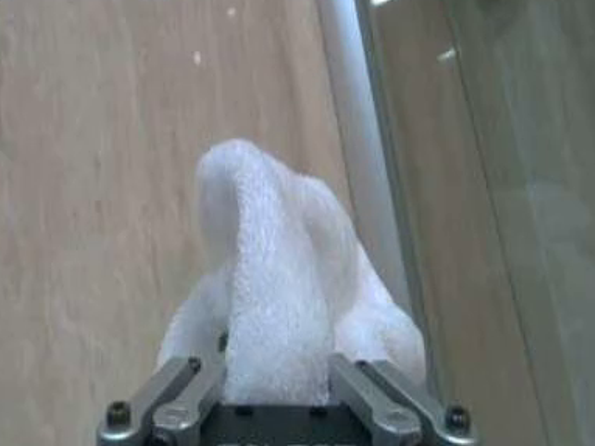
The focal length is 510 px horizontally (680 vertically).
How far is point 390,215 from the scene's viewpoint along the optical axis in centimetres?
52.1

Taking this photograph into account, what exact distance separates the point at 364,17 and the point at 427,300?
0.231m

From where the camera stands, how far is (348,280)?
22.6cm

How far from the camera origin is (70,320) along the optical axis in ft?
0.850

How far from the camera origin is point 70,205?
0.885 ft

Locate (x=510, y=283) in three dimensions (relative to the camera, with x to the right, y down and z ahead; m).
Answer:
(0.192, 0.040, 0.486)

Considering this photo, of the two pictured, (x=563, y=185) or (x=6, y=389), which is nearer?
(x=6, y=389)

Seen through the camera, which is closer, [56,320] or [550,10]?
[56,320]

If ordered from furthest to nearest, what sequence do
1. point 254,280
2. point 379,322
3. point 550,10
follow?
point 550,10, point 379,322, point 254,280

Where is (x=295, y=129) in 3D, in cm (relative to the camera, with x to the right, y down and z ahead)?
(-0.2, -6.5, 46.4)

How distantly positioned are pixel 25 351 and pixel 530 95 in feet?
1.452

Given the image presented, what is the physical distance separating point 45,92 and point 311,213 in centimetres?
16.4

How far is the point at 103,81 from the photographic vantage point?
0.988 feet

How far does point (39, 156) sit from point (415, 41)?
0.387 m

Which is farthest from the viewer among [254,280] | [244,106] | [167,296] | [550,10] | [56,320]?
[550,10]

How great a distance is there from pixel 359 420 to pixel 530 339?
373 mm

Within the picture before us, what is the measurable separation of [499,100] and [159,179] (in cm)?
33.1

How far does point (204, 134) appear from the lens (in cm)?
36.6

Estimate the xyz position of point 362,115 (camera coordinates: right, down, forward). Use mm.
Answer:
(66, -84, 533)

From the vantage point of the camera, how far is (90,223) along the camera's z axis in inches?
10.94

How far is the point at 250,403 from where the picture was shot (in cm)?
17.1

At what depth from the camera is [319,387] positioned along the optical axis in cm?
17.8

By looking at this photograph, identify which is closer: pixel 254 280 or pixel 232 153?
pixel 254 280
